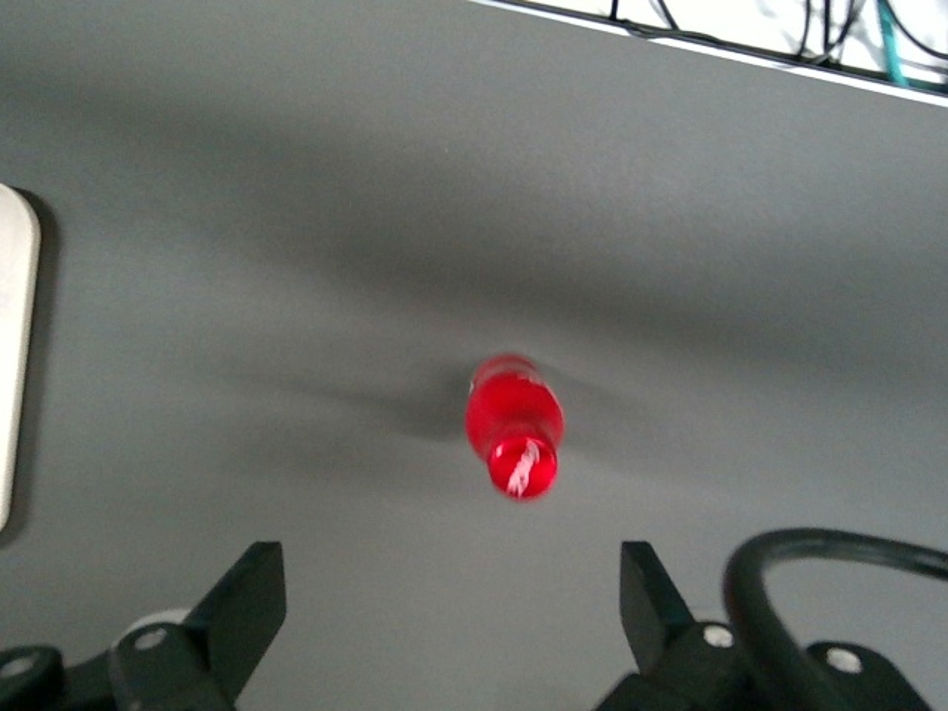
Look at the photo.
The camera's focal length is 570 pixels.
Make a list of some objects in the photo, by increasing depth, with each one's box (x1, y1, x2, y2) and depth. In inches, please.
1. red bottle: [465, 354, 564, 499], 9.6 in
2. white plastic object: [0, 184, 40, 530], 15.2 in

